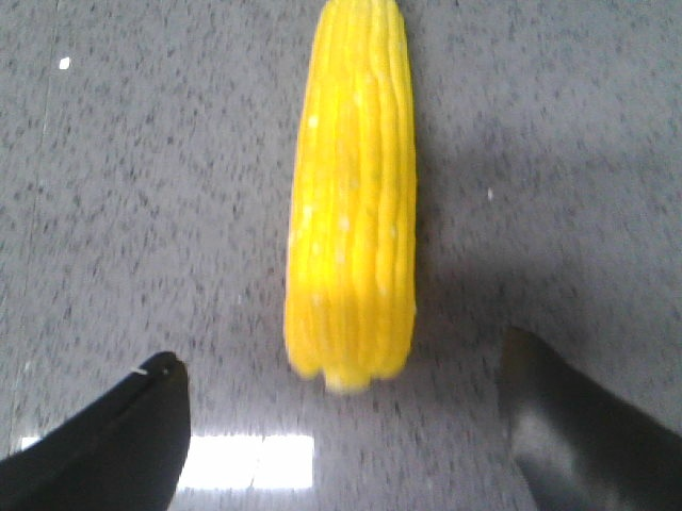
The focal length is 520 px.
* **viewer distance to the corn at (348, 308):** 188 millimeters.
